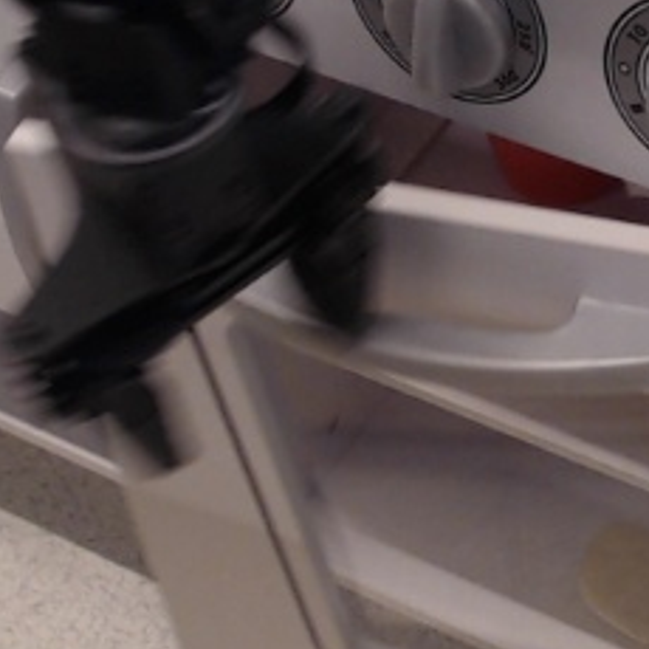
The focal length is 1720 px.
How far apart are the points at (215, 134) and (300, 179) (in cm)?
5.1
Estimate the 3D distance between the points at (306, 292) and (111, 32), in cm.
13.7
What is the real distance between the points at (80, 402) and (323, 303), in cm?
7.6
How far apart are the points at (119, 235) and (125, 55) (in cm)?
6.7
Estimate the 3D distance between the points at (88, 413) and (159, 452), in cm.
2.6
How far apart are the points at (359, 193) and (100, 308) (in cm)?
7.2
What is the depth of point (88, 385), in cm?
39.6
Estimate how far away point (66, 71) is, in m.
0.35
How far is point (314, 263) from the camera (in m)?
0.44
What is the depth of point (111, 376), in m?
0.40
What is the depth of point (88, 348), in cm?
39.7
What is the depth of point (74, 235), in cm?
40.4
